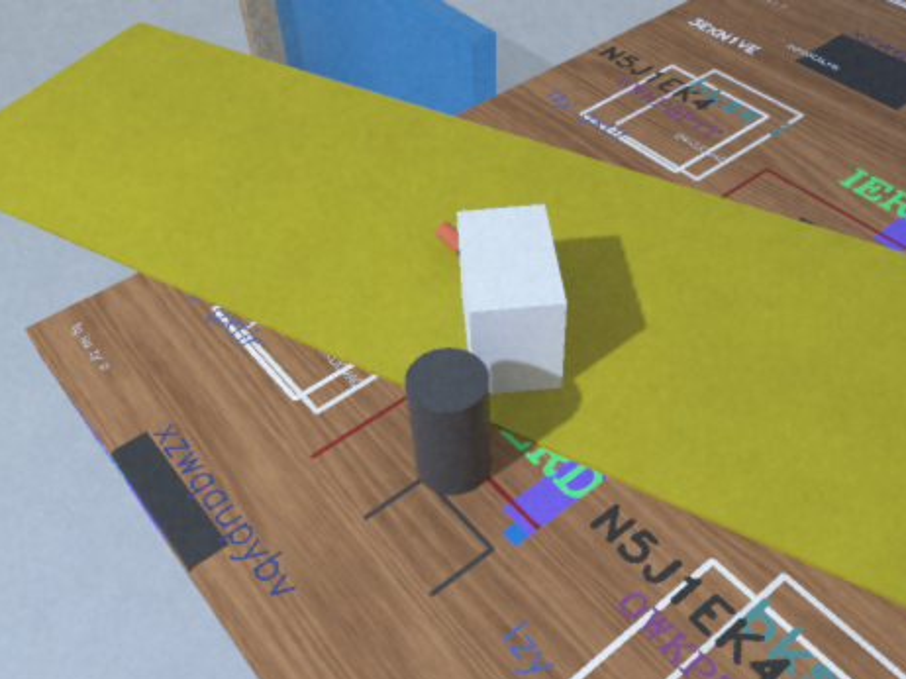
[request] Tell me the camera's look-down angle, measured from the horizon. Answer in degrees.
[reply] 47
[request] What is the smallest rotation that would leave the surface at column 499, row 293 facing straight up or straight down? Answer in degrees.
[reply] 0
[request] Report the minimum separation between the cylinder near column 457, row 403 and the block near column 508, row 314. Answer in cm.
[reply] 2.2
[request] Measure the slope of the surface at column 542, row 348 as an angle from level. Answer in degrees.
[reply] 90
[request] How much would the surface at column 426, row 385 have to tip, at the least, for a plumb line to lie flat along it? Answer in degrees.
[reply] 90
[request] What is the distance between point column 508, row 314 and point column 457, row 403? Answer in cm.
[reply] 5.7
